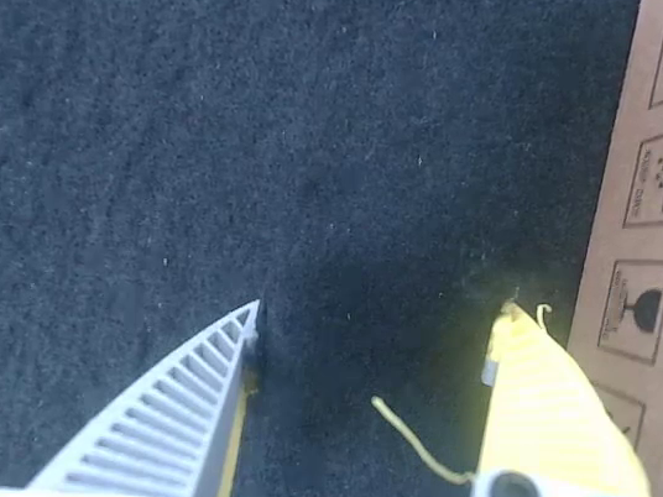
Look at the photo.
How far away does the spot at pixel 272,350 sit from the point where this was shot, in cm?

About 15.1 cm from the camera.

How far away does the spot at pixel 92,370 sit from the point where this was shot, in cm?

About 14.8 cm from the camera.

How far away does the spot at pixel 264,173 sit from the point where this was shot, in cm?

About 15.1 cm from the camera.

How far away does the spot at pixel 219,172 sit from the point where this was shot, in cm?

About 15.0 cm from the camera.

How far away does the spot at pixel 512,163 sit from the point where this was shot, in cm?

About 15.6 cm from the camera.

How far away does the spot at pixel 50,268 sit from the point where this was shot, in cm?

About 14.7 cm from the camera.

